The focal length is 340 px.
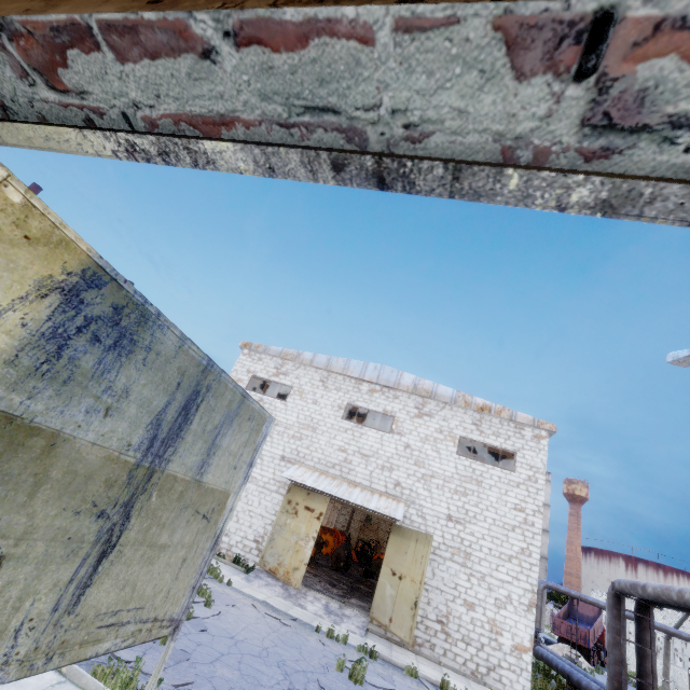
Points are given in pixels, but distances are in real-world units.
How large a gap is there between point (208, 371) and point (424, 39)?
2254mm

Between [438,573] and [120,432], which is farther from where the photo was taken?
[438,573]

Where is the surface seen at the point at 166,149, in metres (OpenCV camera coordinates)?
(-0.47, -0.52, 0.91)

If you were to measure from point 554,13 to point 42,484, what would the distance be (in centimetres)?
226

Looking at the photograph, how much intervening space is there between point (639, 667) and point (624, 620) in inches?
64.1

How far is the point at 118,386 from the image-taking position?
180 cm

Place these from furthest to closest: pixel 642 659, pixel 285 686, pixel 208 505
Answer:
pixel 642 659 → pixel 285 686 → pixel 208 505

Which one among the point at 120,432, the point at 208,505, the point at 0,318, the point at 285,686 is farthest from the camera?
the point at 285,686

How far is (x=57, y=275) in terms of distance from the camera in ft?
4.77

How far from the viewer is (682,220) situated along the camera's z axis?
0.64m

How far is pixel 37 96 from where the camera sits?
95 centimetres

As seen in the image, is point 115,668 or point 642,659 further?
point 642,659

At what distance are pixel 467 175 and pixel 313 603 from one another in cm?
1807

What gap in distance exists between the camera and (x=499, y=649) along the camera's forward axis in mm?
14062

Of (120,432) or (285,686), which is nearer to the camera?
(120,432)

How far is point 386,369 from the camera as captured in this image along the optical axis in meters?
20.6

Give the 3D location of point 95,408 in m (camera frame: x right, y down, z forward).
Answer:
(-1.24, 0.31, 1.71)

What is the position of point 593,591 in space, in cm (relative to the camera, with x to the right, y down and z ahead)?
(3714, 3682, 5156)

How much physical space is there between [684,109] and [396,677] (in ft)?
47.8

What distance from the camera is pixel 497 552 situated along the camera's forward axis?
15.7m

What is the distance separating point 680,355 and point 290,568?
53.3 feet

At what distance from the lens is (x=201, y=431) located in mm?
2461

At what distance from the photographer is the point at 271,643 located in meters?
9.45
